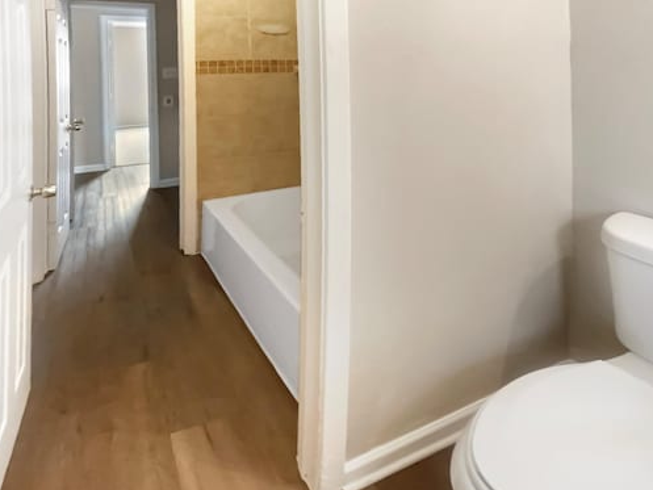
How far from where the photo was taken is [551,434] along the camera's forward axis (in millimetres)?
1055

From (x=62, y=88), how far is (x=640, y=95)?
326cm

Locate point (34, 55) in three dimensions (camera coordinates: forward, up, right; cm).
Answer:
(287, 104, -160)

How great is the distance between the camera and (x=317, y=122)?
1.22m

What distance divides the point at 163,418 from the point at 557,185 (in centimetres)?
155

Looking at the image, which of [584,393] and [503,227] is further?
[503,227]

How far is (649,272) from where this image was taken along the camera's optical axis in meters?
1.27

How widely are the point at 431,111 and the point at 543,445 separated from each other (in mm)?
833

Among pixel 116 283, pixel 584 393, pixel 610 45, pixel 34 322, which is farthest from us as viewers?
pixel 116 283

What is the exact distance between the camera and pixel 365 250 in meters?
1.33

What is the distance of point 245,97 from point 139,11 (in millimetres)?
2746

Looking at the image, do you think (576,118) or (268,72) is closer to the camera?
(576,118)

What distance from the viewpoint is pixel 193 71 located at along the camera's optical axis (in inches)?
127

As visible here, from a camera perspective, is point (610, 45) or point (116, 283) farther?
point (116, 283)

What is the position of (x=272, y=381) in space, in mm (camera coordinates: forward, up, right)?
(2055, -532, -209)

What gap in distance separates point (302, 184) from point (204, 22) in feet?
7.65

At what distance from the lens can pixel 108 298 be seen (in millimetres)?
2844

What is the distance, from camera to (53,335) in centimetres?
241

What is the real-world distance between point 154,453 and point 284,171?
7.67 feet

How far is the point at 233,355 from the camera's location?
225 cm

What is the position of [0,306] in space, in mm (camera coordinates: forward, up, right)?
(1305, -151, -799)

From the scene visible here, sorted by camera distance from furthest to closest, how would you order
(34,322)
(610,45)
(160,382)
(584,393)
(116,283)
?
(116,283) → (34,322) → (160,382) → (610,45) → (584,393)

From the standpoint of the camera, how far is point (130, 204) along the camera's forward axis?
197 inches
